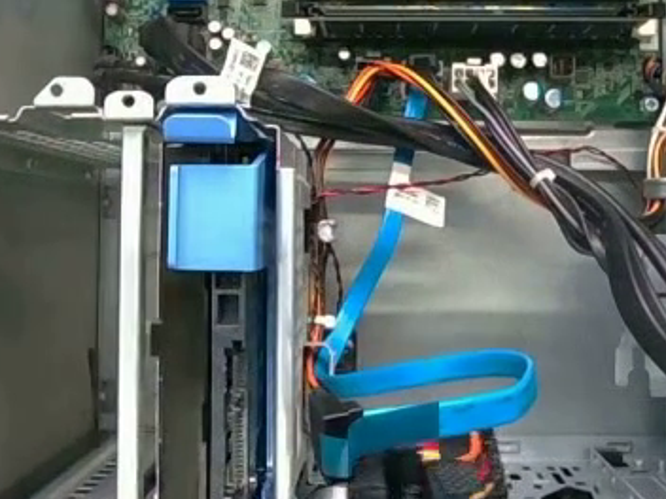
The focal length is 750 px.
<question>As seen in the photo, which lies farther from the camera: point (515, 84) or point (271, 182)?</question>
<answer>Point (515, 84).</answer>
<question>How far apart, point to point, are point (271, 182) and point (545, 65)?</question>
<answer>169 millimetres.</answer>
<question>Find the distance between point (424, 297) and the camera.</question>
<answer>342 millimetres.</answer>
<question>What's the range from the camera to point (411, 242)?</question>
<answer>341 millimetres.</answer>
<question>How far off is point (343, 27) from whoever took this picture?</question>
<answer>300 millimetres.</answer>
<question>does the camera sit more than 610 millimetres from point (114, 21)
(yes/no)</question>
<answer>No.</answer>
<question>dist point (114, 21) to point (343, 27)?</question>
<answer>103 millimetres.</answer>
